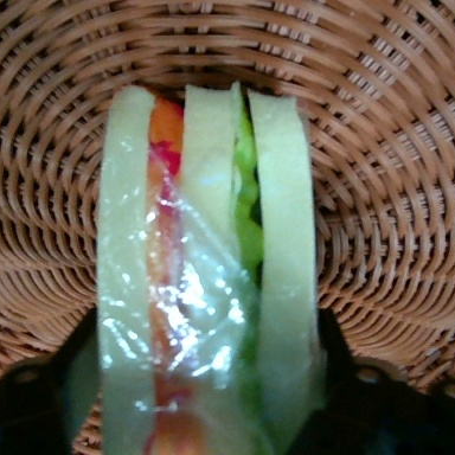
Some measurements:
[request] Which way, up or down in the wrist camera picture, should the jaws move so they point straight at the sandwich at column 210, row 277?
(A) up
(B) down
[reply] A
